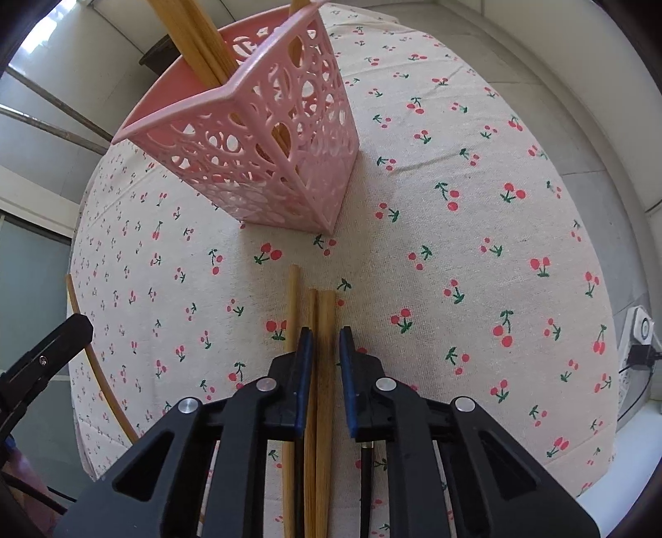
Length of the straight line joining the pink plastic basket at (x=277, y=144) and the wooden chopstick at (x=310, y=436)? 13.6 cm.
